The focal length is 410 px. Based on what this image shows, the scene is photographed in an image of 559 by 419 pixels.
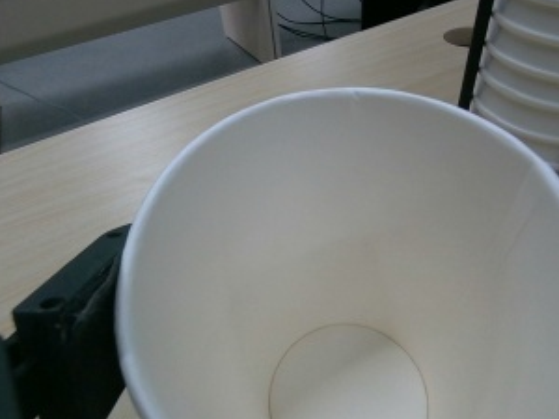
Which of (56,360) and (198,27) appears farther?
(198,27)

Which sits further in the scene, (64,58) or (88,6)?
(64,58)

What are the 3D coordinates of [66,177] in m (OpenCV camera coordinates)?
(-0.147, -0.022, 0.285)

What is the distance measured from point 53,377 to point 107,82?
1.658 meters

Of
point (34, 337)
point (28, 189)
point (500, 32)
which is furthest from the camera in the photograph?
point (28, 189)

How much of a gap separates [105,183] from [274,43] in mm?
1356

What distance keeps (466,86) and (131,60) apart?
1.661m

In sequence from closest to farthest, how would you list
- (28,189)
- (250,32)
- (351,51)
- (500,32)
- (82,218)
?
(500,32), (82,218), (28,189), (351,51), (250,32)

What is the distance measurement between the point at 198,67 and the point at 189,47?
0.179m

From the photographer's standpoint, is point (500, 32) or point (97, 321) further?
point (500, 32)

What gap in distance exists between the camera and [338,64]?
0.354 meters

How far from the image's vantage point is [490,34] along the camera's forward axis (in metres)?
0.184

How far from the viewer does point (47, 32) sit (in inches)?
49.37

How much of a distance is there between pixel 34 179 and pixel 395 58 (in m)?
0.301

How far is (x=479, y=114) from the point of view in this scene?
20.6 centimetres

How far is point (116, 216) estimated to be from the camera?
9.80 inches

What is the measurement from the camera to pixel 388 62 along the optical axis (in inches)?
13.69

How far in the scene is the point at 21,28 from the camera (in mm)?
1227

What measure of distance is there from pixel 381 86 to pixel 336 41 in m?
0.096

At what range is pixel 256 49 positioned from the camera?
5.158 feet

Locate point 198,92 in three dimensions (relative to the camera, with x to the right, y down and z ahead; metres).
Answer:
(-0.069, -0.101, 0.352)

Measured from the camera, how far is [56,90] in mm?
1518

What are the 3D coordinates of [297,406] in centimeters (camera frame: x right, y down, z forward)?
(0.6, 6.8, 13.8)
